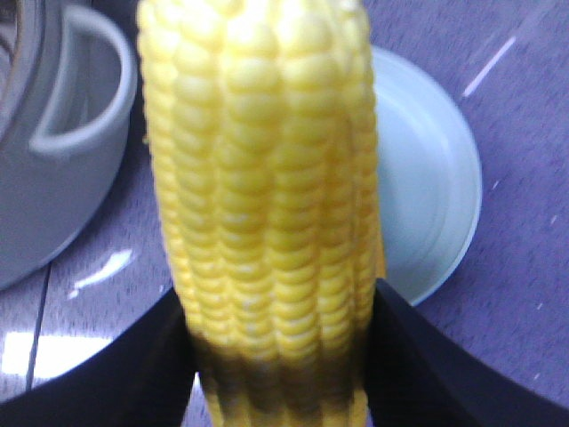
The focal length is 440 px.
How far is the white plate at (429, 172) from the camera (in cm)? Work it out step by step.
True size ≈ 14.5 cm
Endpoints: (422, 71), (437, 287)
Size in the image = √((437 − 422)² + (287 − 71)²) = 217 px
Depth = focal length × true size ÷ size in the image = 440 × 14.5 ÷ 217 = 29.4 cm
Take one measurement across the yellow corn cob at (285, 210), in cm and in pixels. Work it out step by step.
True size ≈ 4.2 cm
Endpoints: (161, 218), (377, 205)
Size in the image = √((377 − 161)² + (218 − 205)²) = 216 px
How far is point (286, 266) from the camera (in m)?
0.080
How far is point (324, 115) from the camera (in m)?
0.069
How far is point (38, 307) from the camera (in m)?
0.290
